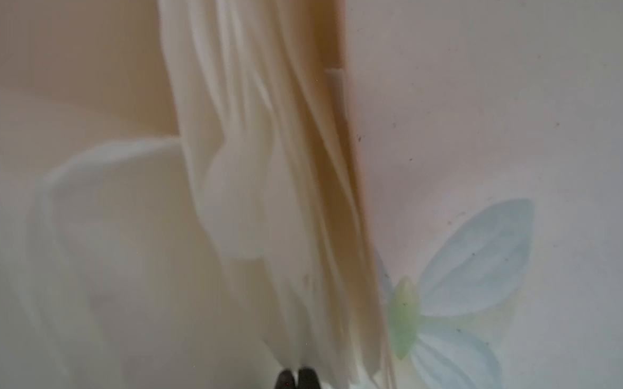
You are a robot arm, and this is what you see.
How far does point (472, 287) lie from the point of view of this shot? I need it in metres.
Roughly 0.158 metres from the viewpoint.

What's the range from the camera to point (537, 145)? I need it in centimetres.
The camera is 15.7 centimetres from point (537, 145).

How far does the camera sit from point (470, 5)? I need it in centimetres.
The camera is 15.8 centimetres from point (470, 5).

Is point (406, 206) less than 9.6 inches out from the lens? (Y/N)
Y

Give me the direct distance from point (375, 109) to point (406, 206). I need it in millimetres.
I'd say 42 millimetres.

